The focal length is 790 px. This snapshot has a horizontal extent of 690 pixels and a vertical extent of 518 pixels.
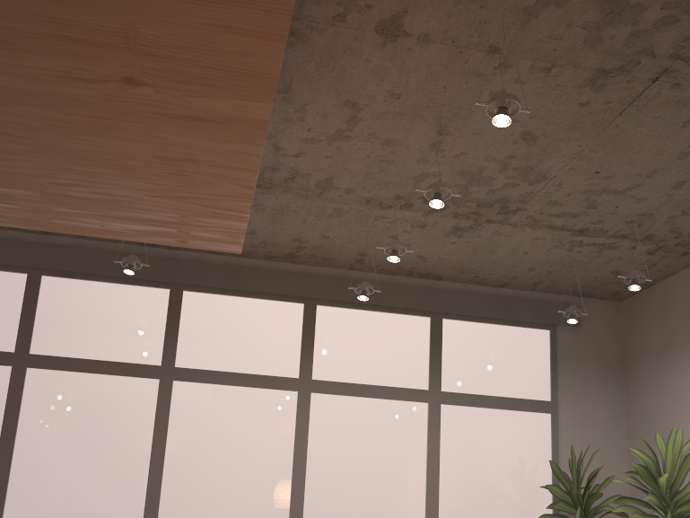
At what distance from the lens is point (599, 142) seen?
164 inches

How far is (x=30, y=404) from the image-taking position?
216 inches

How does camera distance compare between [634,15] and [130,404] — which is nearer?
[634,15]

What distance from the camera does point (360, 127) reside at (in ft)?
13.6

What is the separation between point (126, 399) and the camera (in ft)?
18.4

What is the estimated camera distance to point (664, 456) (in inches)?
183

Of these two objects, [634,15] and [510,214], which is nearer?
[634,15]

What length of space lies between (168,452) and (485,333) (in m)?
2.64

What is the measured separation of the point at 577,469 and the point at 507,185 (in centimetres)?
223

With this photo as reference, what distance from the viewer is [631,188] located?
4.66 metres

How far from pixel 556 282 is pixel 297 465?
2.50 metres

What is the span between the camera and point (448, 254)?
5842mm

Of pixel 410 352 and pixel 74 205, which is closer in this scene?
pixel 74 205

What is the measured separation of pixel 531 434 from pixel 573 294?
1.23m

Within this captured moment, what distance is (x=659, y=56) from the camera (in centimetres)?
346

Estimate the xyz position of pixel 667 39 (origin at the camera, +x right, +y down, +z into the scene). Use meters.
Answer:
(1.33, -0.90, 3.35)

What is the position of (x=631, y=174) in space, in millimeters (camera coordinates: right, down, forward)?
(1605, -469, 4492)

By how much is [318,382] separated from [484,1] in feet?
11.3

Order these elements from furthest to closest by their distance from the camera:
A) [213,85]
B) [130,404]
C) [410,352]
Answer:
[410,352] → [130,404] → [213,85]

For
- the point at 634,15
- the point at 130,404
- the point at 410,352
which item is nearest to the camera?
the point at 634,15

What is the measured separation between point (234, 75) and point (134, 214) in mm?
1226

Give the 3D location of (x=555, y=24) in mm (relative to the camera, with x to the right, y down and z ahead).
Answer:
(856, -945, 3297)

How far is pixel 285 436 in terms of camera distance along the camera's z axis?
5759 millimetres
